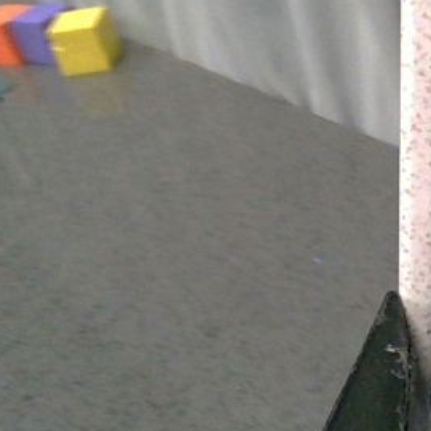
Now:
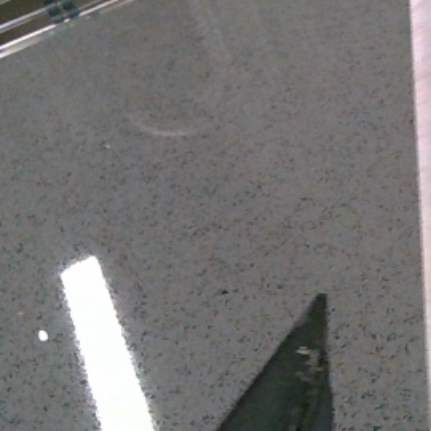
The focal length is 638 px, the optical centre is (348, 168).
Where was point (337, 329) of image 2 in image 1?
[127, 408]
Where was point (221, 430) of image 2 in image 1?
on the gripper
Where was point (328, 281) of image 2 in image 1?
[117, 371]
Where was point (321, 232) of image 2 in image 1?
[111, 332]
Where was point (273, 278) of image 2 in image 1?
[72, 377]
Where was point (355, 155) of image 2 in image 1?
[138, 263]
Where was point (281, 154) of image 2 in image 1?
[74, 270]
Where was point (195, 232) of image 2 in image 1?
out of view
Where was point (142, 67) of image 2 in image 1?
out of view
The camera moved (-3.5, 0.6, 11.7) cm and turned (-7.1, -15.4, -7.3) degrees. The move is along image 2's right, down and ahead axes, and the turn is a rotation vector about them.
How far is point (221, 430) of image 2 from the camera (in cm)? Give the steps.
In image 1: it moves with the camera, so can't triangulate
Depth ≈ 7.0 cm
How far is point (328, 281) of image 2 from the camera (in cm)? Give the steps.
In image 1: (117, 371)
Lens distortion: small
With the camera's turn undone = (117, 371) rotated by (7.1, 15.4, 7.3) degrees = (285, 260)
Disparity in x = 285 − 328 = -43 px
Pixels from centre = 285 − 348 = -63 px
Depth = (focal length × move right − pixels from centre × move ahead) ÷ disparity = (638 × (-3.5) − (-63) × 11.7) ÷ (-43) = (-2233 − (-737.1)) ÷ (-43) = -1495.9 ÷ (-43) = 34.8 cm
